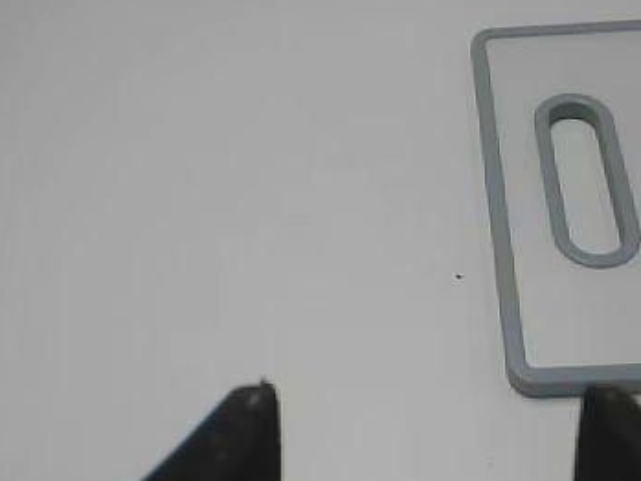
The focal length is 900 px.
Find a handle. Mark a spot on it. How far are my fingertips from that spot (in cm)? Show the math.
Where the fingertips would meet: pixel (428, 458), depth ≈ 12.0 cm
Handle: pixel (566, 105), depth ≈ 47.0 cm
Ahead = object depth − fingertip depth = 47.0 − 12.0 = 35.0 cm
Right of the fingertips ≈ 7.9 cm
Down from the fingertips ≈ -9.0 cm
Straight-line distance = √(ahead² + right² + down²) = √(35.0² + 7.9² + (-9.0)²) = 37.0 cm
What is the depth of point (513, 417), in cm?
36.6
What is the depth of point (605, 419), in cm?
10.6
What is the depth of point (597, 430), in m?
0.105
